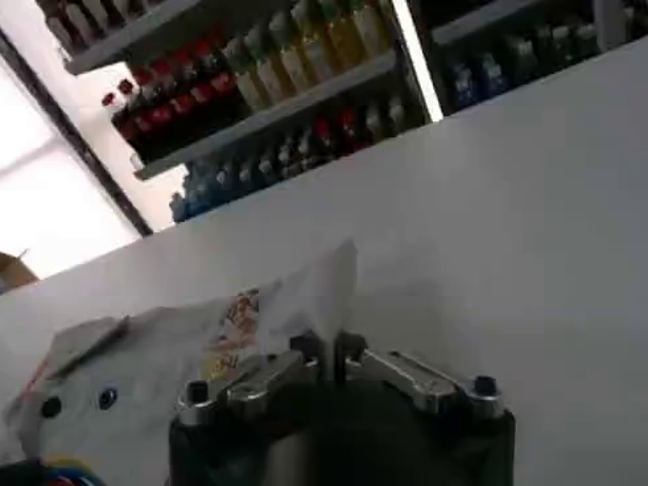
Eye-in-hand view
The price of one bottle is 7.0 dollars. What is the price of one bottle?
7.0 dollars

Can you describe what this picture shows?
A black gripper pinches a piece of pale, soft material with printed designs on a white surface, with shelves of bottles behind it.

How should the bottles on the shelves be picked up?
Grip firmly and keep upright.

Roughly how far is the table located at (576, 238) from the spot at (622, 98) in the actual scene, in cm? Digits only.
17.7

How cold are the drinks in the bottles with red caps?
The photo can't show how cold those drinks are.

